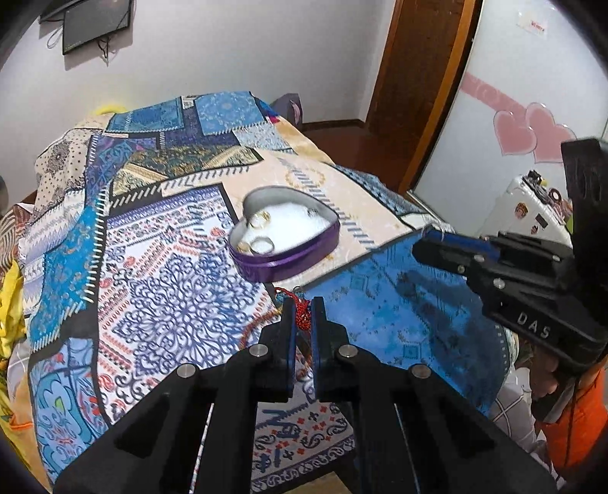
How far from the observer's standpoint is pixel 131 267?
0.200m

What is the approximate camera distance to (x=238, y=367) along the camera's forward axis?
7.0 centimetres

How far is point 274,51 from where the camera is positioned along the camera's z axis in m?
1.129

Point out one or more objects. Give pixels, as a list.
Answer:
- red bracelet (302, 319)

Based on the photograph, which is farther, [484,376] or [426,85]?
[426,85]

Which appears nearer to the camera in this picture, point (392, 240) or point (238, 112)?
point (392, 240)

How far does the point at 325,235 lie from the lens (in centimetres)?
20.2

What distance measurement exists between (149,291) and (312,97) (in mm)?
1863

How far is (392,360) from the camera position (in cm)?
15.5

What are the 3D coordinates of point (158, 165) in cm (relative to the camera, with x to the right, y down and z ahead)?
(-21.8, -12.1, 29.0)

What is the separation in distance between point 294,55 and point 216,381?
5.837 feet

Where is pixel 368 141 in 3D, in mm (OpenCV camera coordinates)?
(575, -936, 1894)

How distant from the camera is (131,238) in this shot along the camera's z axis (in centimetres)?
22.4

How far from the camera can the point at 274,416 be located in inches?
5.07

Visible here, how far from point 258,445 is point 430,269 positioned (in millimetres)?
212

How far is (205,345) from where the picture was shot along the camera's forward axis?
0.533 feet

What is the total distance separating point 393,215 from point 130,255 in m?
0.307

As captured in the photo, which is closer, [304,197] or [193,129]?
[304,197]
